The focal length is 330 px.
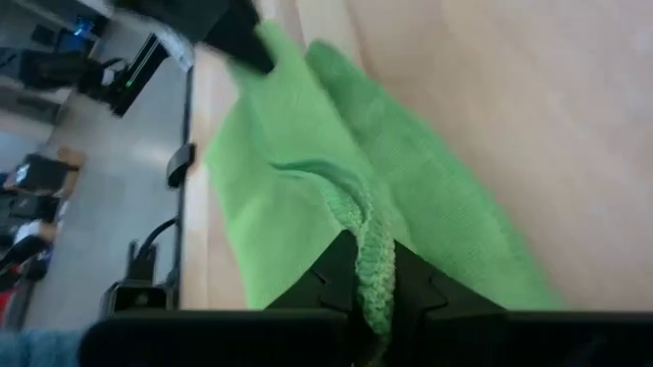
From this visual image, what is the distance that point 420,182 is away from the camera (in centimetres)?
14.8

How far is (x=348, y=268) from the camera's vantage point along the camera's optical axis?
75 millimetres

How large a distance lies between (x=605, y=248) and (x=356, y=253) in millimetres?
85

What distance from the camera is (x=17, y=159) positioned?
4875 mm

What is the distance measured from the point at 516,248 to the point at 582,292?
23mm

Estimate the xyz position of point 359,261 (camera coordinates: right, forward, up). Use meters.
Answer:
(0.008, 0.083, -0.019)

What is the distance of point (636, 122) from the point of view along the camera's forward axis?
0.359 feet

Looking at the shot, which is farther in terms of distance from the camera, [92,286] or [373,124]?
[92,286]

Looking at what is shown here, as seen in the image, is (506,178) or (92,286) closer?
(506,178)

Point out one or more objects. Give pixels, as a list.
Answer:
- towel [297,173]

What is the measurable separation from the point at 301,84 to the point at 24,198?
6.104m

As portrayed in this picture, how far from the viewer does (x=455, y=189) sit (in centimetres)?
13.8

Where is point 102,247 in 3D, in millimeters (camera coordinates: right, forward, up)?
(-2116, 3069, -574)

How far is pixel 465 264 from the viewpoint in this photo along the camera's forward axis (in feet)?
0.413

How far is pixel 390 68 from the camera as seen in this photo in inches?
7.56

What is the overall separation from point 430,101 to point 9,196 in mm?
6297

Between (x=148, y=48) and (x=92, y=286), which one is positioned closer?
(x=148, y=48)

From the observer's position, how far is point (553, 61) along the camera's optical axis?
0.132 meters
